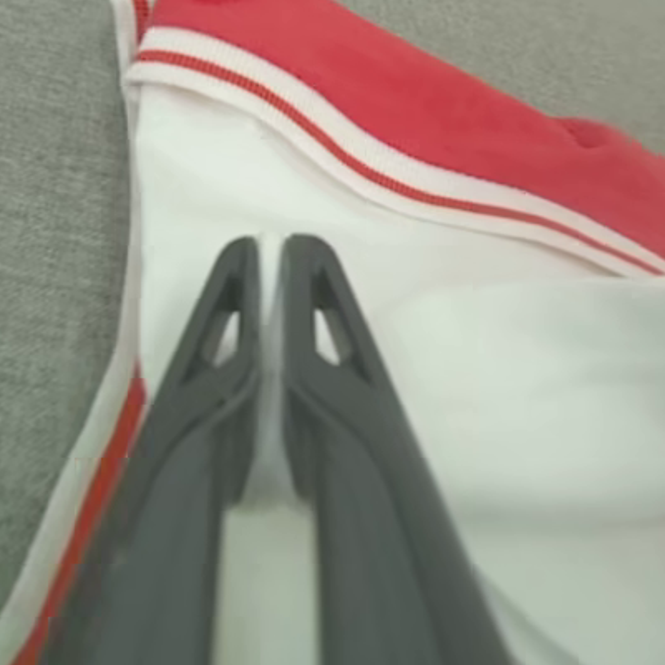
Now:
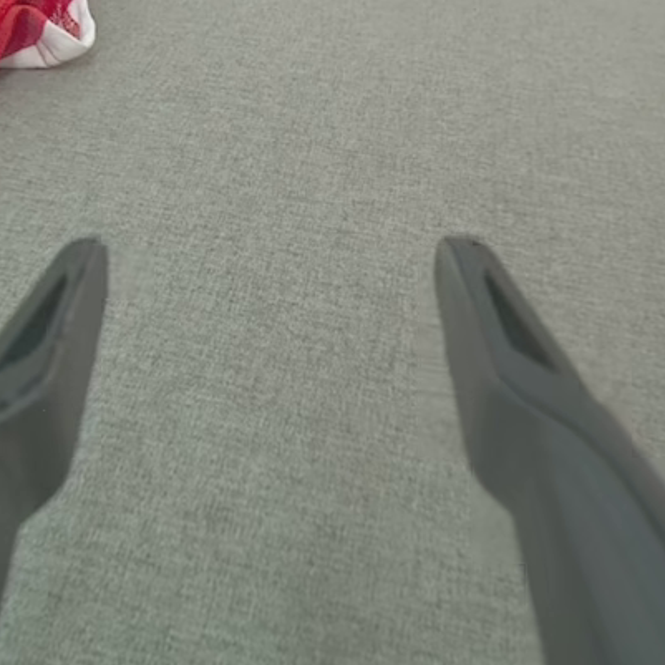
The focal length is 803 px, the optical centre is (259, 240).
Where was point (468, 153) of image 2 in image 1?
[36, 63]
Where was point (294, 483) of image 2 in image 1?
out of view
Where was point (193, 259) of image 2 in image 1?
out of view
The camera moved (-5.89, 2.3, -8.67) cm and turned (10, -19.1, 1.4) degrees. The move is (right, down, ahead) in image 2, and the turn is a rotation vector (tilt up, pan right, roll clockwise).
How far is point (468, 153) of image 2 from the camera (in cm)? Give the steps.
In image 1: (36, 63)
Lens distortion: small
Corrected for the turn = (36, 63) rotated by (-10, 19.1, -1.4) degrees = (309, 213)
Disparity in x = 309 - 468 = -159 px
Pixels from centre = 309 - 259 = 50 px
Depth = (focal length · move right - pixels from centre · move ahead) / disparity = (803 · (-5.89) - 50 · (-8.67)) / (-159) = (-4729.67 - (-433.5)) / (-159) = -4296.17 / (-159) = 27.0 cm
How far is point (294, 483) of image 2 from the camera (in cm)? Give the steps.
In image 1: out of view, so can't triangulate
Estimated depth ≈ 18.6 cm
